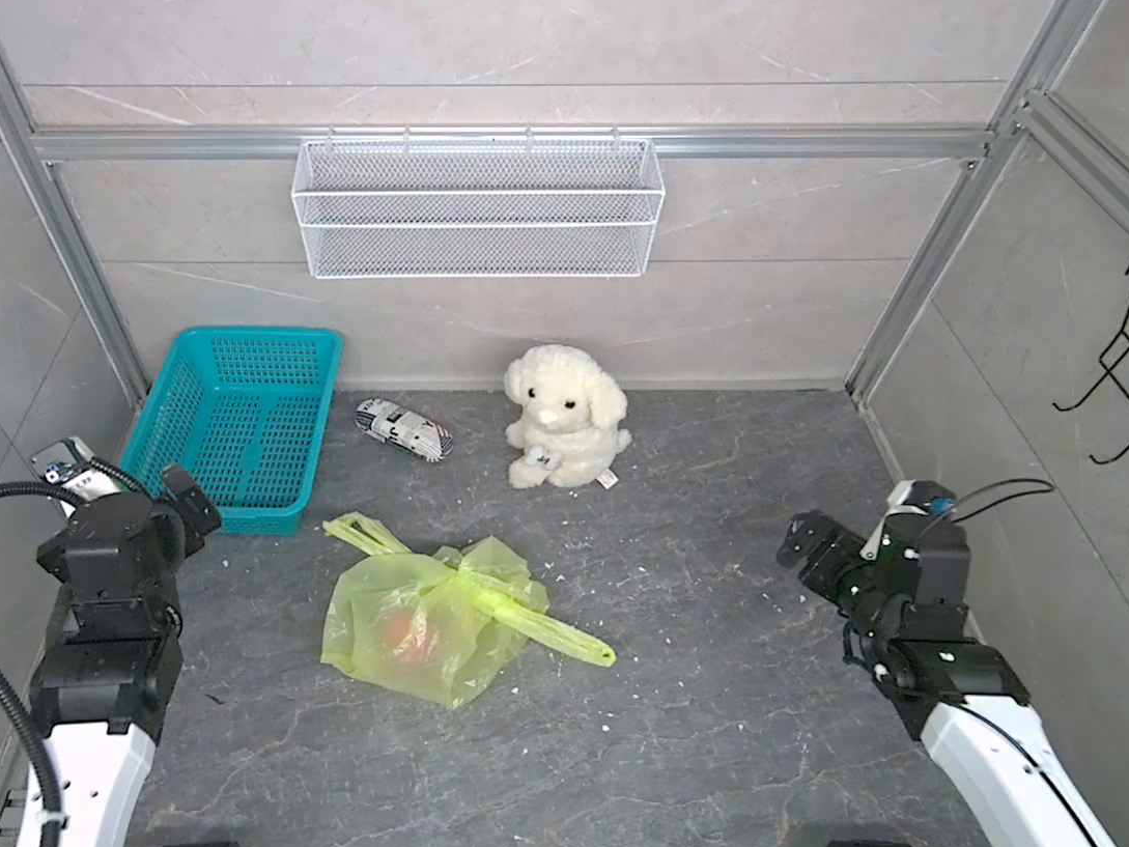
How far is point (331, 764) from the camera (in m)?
0.860
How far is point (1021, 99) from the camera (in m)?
0.885
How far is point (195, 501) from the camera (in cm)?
67.6
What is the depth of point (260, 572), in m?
1.020
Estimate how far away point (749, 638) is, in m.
0.958
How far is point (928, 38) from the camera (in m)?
0.859
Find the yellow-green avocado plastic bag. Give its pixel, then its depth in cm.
(426, 628), 79.4 cm
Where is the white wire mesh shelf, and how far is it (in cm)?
(359, 218), 90.1 cm
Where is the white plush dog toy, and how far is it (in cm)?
(571, 415), 96.9 cm
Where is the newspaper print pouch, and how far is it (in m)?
(410, 431), 1.125 m
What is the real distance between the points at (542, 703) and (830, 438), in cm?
63.4
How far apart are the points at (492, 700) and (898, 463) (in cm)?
77.1
